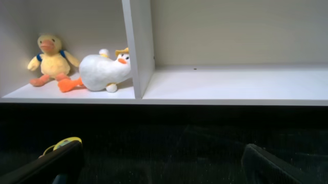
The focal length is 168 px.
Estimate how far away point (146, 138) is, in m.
0.350
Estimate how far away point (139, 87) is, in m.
0.312
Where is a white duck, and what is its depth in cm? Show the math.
Pixel: (102, 71)
Endpoints: (93, 54), (95, 90)
Apparent size = √((95 − 93)² + (90 − 54)²) = 36 px
Real size ≈ 7.4 cm
Depth = focal length × real size ÷ apparent size = 168 × 7.4 ÷ 36 = 34.5 cm
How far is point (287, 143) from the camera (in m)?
0.310
